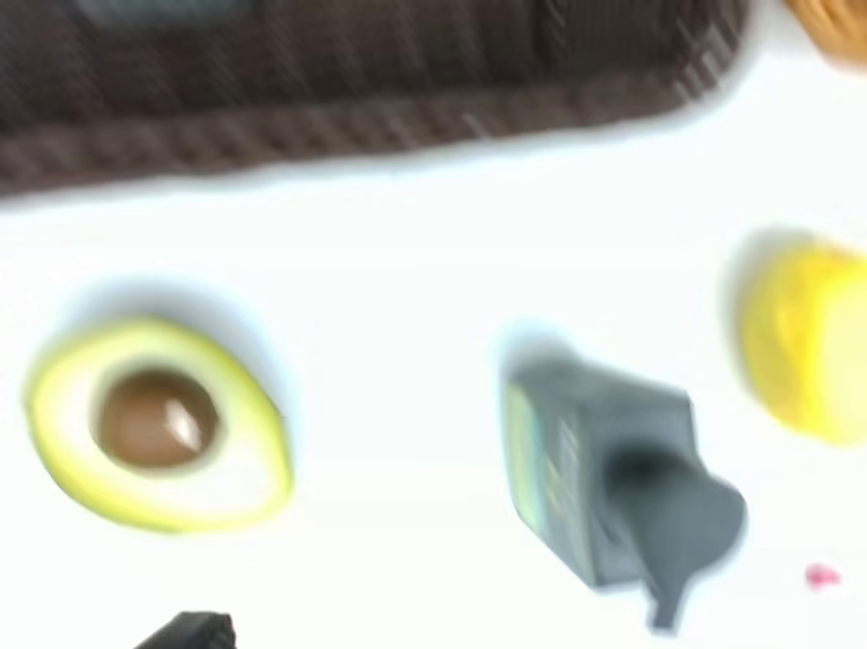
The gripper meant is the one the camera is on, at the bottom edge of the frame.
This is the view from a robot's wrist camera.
What's the left-right separation from the fingertips to the avocado at (160,425), in mm? Roughly is fine. Just the number. Use signs: + is right.
-115
Estimate the distance from the camera to the avocado at (160,425). Give it in mm. Roughly is fine. Just the number.
302
